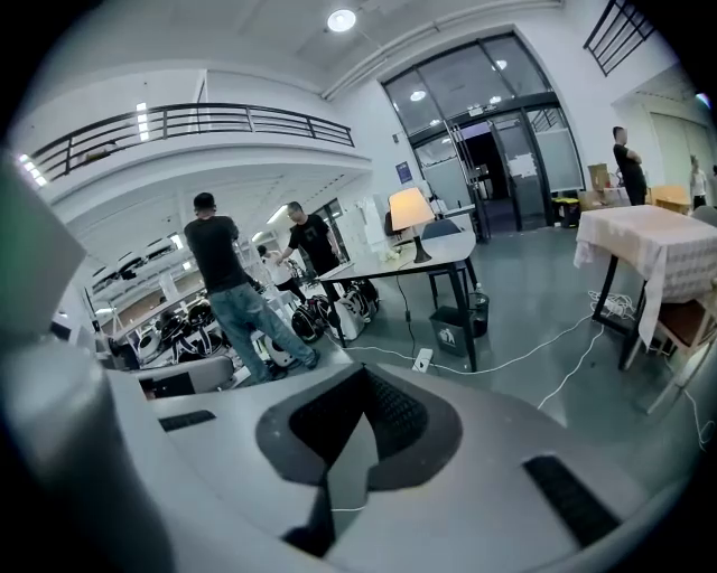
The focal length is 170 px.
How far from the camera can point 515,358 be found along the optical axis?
2.612 ft

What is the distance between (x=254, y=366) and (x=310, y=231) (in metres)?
1.646

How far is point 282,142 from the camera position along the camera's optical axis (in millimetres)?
1914

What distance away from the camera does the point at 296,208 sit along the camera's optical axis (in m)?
1.901

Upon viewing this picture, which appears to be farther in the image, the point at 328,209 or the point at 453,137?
the point at 328,209

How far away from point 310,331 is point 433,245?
155.5 cm

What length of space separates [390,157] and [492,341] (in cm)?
408.5

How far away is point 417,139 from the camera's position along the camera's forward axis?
2999 millimetres

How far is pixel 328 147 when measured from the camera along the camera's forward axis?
2.587m

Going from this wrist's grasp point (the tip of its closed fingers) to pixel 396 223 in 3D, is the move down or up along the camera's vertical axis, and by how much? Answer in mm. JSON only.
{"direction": "up", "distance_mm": 352}

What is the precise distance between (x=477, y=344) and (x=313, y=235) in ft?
6.859

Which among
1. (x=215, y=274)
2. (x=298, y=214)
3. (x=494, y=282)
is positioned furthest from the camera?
(x=298, y=214)

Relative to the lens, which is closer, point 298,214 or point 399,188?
point 298,214

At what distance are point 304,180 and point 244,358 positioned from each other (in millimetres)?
3936

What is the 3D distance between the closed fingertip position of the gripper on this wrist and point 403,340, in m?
1.430

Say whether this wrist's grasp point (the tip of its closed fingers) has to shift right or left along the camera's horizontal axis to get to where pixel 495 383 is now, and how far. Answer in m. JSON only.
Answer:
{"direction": "right", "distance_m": 0.757}

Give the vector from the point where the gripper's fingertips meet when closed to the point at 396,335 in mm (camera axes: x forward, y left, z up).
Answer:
(1413, -305, -426)

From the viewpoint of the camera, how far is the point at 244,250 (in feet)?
6.968

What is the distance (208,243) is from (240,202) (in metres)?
3.078

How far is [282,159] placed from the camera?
79.37 inches

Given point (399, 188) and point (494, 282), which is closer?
point (494, 282)

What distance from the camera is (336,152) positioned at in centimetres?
279.9

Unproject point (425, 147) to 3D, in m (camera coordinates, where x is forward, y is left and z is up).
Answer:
(3.048, -1.359, 3.034)

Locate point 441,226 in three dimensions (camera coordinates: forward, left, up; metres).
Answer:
(1.631, -0.814, 0.595)

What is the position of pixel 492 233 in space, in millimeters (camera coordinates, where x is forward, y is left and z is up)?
(3059, -2757, 1081)

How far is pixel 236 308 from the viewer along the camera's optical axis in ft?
3.288

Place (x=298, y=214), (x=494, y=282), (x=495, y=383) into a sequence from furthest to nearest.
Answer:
(x=298, y=214) > (x=494, y=282) > (x=495, y=383)
